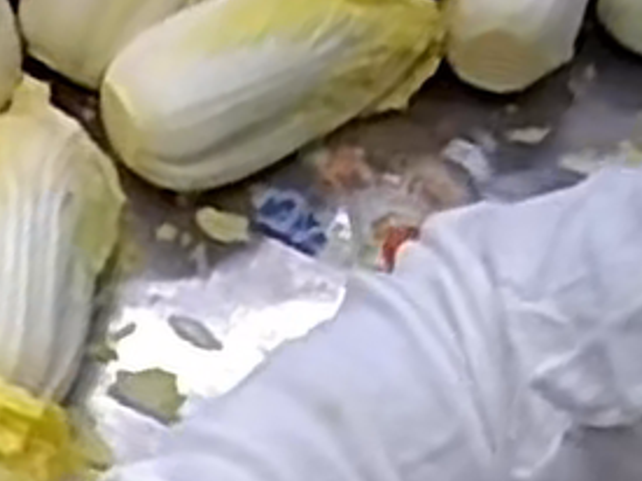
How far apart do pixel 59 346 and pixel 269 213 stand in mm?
118

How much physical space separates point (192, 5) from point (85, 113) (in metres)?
0.07

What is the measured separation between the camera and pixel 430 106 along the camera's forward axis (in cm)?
72.2

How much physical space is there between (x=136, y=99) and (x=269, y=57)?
0.184 feet

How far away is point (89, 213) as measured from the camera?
645mm

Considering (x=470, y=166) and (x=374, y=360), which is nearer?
(x=374, y=360)

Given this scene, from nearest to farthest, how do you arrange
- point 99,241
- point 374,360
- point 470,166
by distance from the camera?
point 374,360, point 99,241, point 470,166

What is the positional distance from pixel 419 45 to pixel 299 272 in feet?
0.35

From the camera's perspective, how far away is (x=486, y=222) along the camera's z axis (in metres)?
0.40

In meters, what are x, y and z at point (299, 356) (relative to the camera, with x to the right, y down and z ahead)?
(-0.005, 0.026, 0.375)

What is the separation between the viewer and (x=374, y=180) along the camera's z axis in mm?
719

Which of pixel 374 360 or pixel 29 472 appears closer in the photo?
pixel 374 360

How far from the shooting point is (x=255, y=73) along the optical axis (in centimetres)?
67.6

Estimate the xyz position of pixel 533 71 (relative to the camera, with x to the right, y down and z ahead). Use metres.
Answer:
(0.089, -0.071, 0.726)

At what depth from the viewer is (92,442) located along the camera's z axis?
632 millimetres

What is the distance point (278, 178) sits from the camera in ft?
2.31

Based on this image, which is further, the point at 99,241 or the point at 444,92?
the point at 444,92

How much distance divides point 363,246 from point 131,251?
9.6 centimetres

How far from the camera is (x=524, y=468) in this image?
1.187ft

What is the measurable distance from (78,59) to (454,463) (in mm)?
394

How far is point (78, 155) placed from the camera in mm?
661

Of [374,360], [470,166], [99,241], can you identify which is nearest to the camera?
[374,360]

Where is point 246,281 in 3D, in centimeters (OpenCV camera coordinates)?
(-3.0, 1.7, 68.5)
